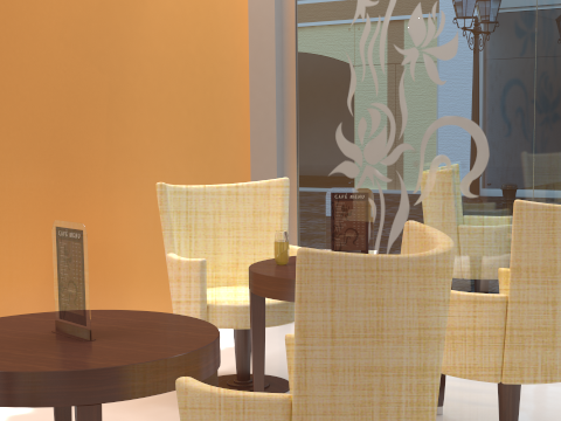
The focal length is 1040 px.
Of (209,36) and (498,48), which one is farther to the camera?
(209,36)

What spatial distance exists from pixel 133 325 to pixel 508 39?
11.2 feet

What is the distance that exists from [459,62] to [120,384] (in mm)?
3870

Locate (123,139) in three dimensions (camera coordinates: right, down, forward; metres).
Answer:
(-0.85, -0.38, 5.65)

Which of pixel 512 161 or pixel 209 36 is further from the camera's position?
pixel 209 36

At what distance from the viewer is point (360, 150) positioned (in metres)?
6.37

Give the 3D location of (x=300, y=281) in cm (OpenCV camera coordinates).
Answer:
(4, 15, 226)

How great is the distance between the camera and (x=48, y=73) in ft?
16.9

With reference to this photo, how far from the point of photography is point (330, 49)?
21.1ft

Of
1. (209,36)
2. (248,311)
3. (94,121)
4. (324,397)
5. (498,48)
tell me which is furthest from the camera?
(209,36)

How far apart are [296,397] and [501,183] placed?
3.84m

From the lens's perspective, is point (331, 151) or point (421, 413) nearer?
point (421, 413)

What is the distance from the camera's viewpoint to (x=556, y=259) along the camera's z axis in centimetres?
362

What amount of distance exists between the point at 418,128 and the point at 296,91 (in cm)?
87

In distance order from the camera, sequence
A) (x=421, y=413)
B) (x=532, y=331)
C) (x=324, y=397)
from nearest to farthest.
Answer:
1. (x=324, y=397)
2. (x=421, y=413)
3. (x=532, y=331)

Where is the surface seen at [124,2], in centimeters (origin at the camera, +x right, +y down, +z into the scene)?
(-84, -111, 563)

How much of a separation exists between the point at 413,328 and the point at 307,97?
4.27m

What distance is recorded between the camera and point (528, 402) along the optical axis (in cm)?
475

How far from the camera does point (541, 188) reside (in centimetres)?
579

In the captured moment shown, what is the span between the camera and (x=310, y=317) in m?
2.27

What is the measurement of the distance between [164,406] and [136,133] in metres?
1.67

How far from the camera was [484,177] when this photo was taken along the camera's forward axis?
5.96 meters

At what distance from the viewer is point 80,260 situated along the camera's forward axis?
9.71ft
